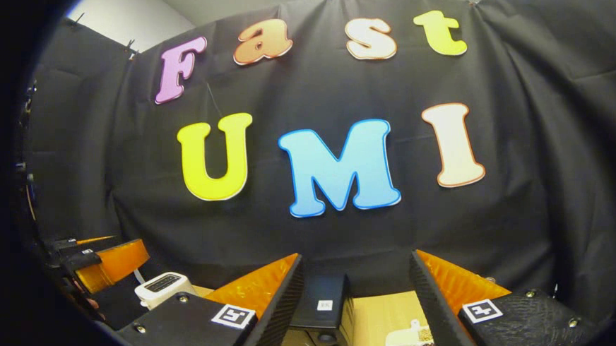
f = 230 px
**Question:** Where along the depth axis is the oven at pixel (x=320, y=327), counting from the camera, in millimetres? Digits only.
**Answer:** 325

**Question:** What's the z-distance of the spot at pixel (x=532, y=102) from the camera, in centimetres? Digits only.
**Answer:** 46.4

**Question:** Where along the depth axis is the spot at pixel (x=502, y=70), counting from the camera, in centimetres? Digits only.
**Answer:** 53.8

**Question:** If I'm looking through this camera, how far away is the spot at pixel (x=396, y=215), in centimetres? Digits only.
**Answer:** 62.2

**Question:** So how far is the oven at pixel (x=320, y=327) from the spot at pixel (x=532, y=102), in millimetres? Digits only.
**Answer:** 995

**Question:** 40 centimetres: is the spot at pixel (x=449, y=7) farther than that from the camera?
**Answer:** yes

